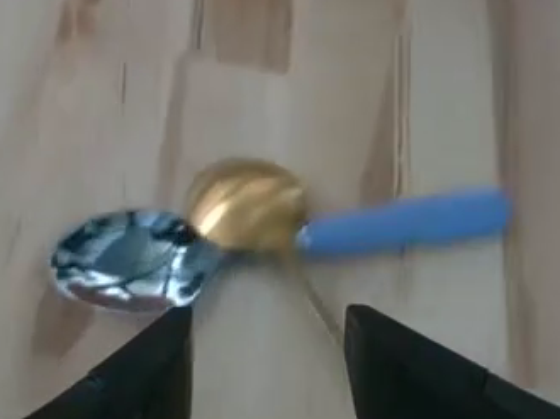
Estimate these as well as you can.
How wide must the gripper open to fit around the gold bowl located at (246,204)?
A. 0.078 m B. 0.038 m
B

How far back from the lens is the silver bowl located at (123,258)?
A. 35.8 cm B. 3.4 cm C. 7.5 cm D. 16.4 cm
D

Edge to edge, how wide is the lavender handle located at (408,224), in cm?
1.8 cm

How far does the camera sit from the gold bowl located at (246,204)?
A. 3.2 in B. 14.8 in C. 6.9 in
C

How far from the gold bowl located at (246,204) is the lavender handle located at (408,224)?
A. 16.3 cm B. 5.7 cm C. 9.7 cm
B

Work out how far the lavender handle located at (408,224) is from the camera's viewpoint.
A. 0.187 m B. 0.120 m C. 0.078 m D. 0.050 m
A

